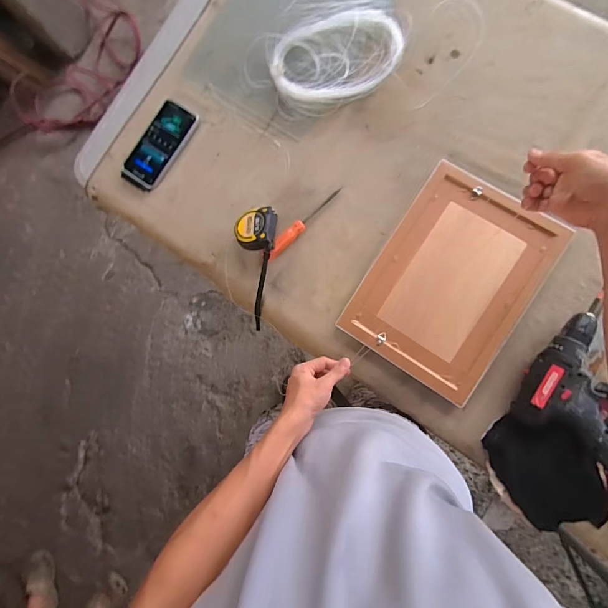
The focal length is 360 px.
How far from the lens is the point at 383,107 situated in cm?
61.6

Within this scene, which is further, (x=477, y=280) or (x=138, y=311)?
(x=138, y=311)

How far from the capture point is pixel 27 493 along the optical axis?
1608mm

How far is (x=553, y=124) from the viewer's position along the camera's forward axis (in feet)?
1.92

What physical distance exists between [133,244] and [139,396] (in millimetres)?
625

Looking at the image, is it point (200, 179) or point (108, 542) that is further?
point (108, 542)

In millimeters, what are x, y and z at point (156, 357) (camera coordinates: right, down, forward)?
(-603, 217, 1468)

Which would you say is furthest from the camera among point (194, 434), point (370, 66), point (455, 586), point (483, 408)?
point (194, 434)

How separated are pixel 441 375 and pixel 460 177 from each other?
1.042 ft

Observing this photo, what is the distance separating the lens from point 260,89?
0.66 meters

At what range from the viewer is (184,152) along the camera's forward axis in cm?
66.1

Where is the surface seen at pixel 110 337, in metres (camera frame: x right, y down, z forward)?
(-0.818, 0.144, 1.524)

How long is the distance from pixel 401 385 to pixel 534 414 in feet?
0.61

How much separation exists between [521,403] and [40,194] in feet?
6.29

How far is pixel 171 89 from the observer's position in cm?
66.6

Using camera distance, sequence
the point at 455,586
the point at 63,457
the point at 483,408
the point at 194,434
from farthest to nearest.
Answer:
the point at 63,457 → the point at 194,434 → the point at 483,408 → the point at 455,586

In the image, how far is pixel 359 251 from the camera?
620 millimetres

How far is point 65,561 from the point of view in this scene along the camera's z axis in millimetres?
1477

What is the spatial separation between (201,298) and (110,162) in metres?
0.82

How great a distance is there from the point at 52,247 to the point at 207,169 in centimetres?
132.3

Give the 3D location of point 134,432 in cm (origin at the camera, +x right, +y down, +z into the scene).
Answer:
(-68.6, 52.0, 146.2)

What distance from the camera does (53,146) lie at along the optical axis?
1.55 meters
